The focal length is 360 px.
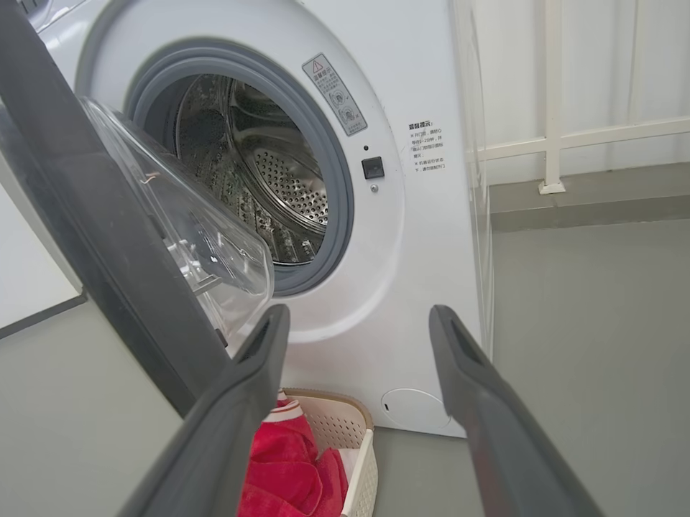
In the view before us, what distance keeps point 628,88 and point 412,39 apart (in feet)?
3.050

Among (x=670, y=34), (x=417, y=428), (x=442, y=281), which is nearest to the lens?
(x=442, y=281)

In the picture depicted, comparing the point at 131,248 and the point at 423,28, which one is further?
the point at 423,28

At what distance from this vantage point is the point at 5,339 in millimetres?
1378

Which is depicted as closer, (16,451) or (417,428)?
(417,428)

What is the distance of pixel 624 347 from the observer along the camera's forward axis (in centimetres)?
60.0

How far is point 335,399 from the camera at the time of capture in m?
0.524

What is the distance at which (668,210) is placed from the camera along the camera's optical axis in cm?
87.6

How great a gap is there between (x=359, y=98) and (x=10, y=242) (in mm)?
1627

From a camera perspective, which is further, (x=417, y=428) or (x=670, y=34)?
(x=670, y=34)

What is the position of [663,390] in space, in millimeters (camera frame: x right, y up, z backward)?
(477, -198, -512)

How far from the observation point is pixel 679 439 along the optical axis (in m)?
0.448

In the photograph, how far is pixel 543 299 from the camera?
75.3cm

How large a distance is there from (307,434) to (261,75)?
0.464 metres

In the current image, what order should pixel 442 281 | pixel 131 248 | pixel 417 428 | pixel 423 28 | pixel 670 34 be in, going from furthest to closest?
1. pixel 670 34
2. pixel 417 428
3. pixel 442 281
4. pixel 423 28
5. pixel 131 248

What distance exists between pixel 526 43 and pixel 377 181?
78.3 cm

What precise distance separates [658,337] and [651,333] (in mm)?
13

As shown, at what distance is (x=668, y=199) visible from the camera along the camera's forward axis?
869 millimetres

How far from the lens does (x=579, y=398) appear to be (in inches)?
21.37

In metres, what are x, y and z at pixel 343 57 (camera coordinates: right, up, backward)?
(-0.002, 0.183, -0.319)

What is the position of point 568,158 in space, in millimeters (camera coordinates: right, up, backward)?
(667, 300, -1041)

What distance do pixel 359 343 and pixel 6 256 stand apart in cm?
157.1

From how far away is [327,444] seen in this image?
543 millimetres
